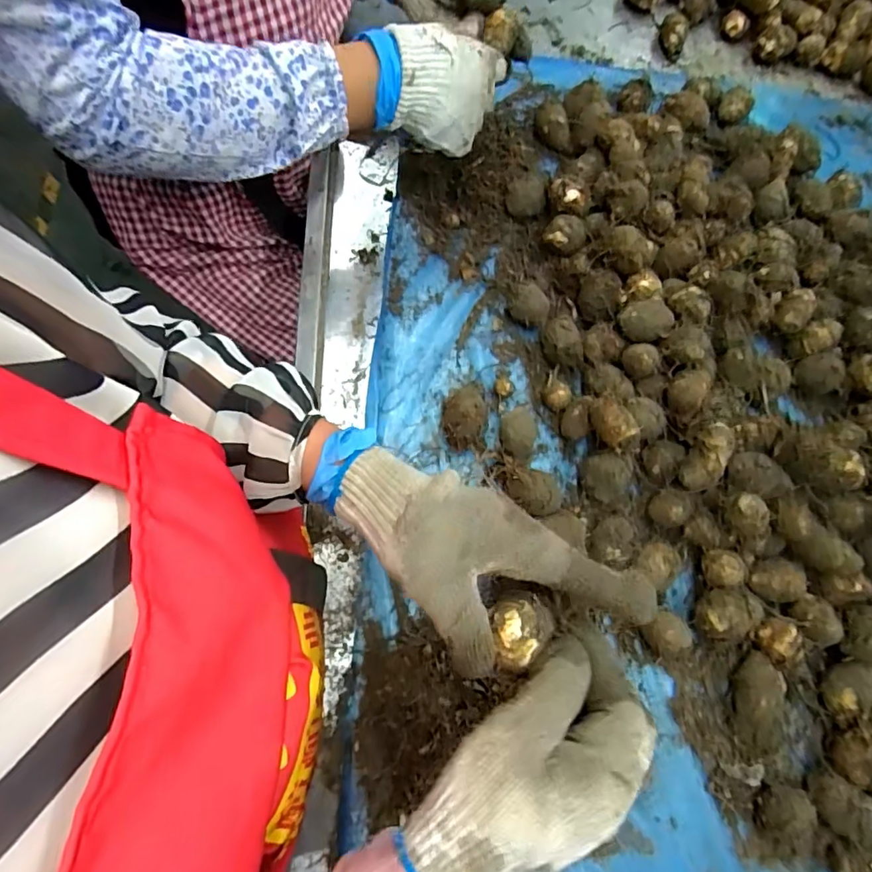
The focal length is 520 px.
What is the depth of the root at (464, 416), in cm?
48.7
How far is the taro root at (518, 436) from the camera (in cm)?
49.5
